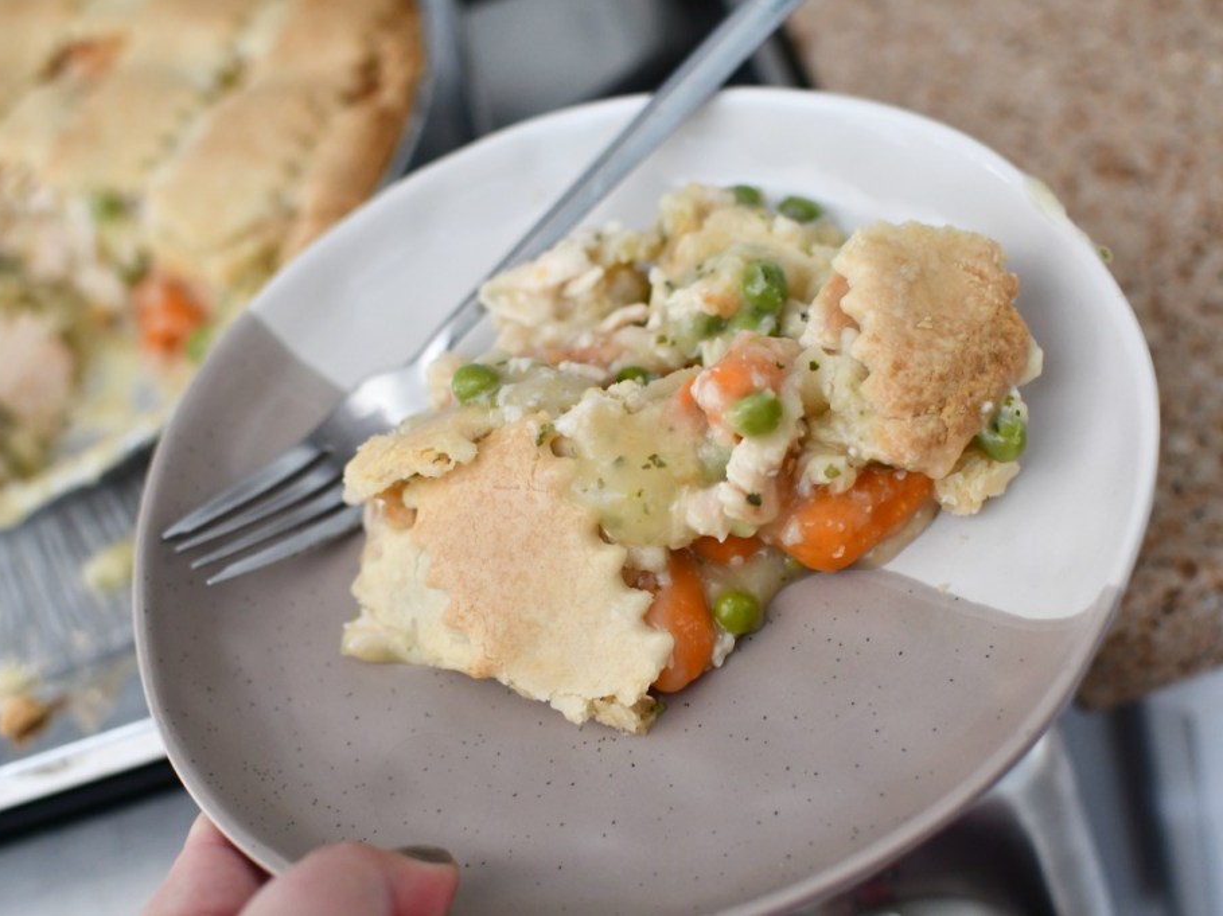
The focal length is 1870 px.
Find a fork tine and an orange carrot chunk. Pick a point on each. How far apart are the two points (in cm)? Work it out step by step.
Fork tine: pixel (268, 505), depth ≈ 39.8 cm
Orange carrot chunk: pixel (850, 518), depth ≈ 34.9 cm
Gap in the image plane ≈ 11.5 cm
Depth gap = 39.8 - 34.9 = 4.9 cm
Distance = sqrt(gap in the image plane^2 + depth gap^2) = sqrt(11.5^2 + 4.9^2) = 12.5 cm
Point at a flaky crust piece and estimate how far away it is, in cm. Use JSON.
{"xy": [926, 342], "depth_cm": 34.7}
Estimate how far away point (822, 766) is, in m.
0.335
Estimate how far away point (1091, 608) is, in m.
0.326
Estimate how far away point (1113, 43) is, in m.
0.522
